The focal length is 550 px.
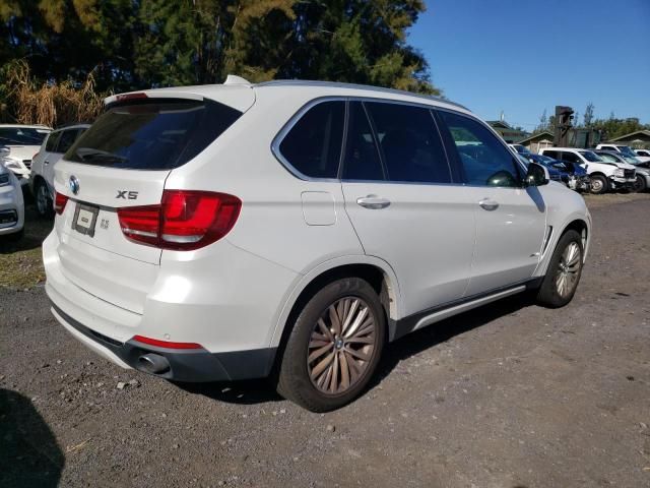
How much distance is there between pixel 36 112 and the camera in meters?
17.5

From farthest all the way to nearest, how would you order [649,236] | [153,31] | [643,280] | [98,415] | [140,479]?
[153,31] → [649,236] → [643,280] → [98,415] → [140,479]

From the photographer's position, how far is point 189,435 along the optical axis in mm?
2963

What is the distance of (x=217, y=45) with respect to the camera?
72.8 feet

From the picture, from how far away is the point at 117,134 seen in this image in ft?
10.3

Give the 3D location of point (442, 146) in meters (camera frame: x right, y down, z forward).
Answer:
(0.82, -0.68, 3.87)

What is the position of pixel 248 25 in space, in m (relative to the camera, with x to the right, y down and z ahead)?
(-3.01, -8.55, 21.67)

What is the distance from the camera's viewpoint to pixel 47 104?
57.0 feet

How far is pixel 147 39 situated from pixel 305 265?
70.8 feet

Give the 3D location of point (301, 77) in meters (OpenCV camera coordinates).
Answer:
(-1.12, -7.81, 25.98)

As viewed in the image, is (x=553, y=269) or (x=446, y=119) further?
(x=553, y=269)

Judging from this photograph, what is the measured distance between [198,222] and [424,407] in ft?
5.96

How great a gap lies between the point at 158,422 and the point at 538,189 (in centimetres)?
356

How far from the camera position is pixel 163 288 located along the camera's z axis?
2553 mm

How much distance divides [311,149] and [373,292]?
924mm

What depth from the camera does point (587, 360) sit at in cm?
420

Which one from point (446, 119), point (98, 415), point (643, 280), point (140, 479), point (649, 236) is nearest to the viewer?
point (140, 479)

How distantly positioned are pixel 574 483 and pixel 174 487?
190 cm

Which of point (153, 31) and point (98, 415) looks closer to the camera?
point (98, 415)

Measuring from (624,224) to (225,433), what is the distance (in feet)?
42.0

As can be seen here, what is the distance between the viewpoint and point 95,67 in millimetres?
20984

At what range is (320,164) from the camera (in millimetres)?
3039

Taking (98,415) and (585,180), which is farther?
(585,180)
